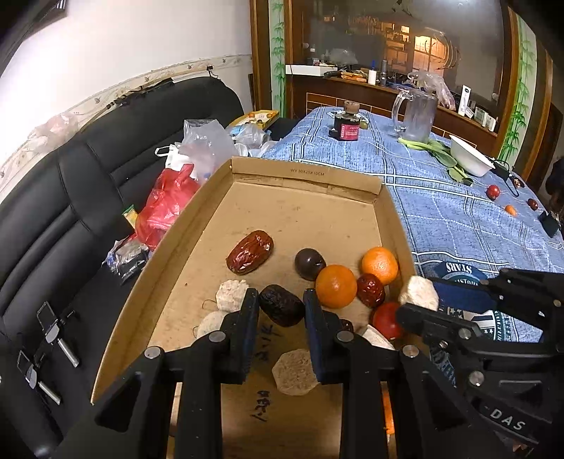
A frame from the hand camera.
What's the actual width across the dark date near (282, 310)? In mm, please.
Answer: Just about 19 millimeters.
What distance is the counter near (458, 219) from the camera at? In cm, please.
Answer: 25.3 centimeters from the camera.
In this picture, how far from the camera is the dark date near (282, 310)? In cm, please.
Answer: It's about 11.1 centimeters away.
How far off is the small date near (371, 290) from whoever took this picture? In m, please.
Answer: Its depth is about 0.157 meters.
